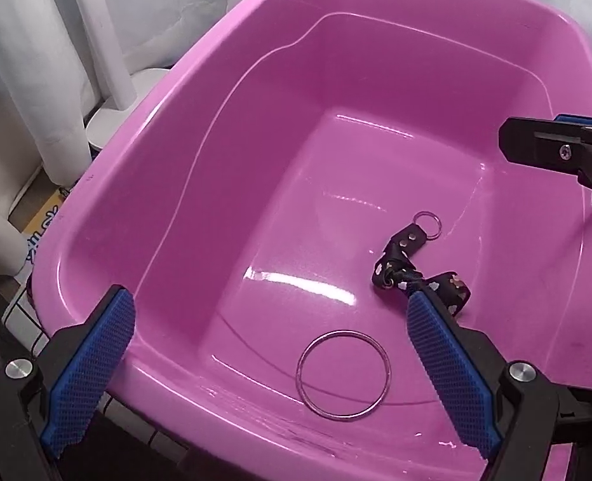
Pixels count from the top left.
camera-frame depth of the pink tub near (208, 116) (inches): 8.3
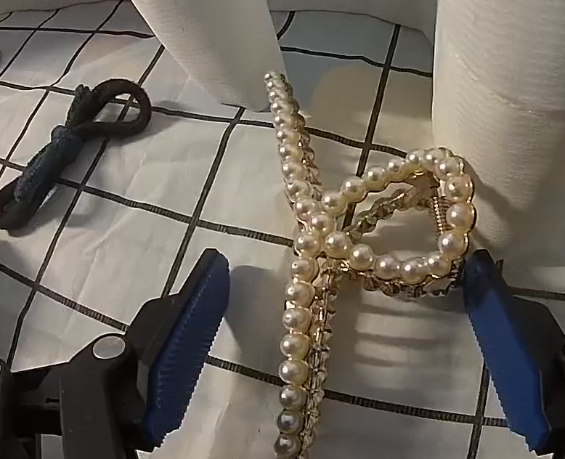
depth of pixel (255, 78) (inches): 5.2
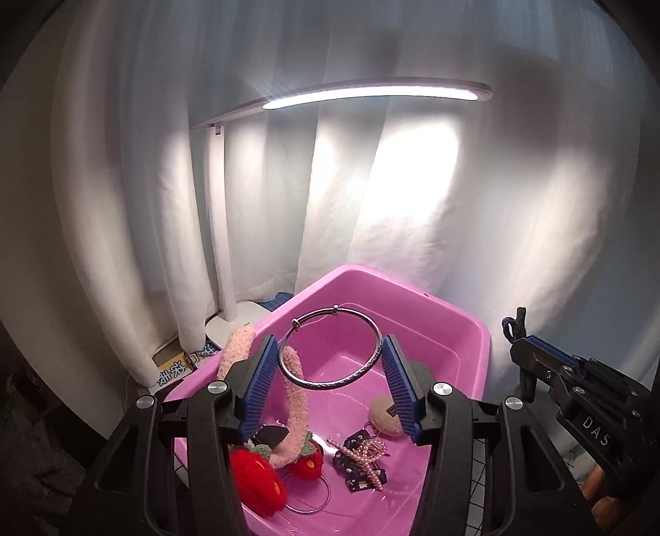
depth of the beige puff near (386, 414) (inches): 13.8
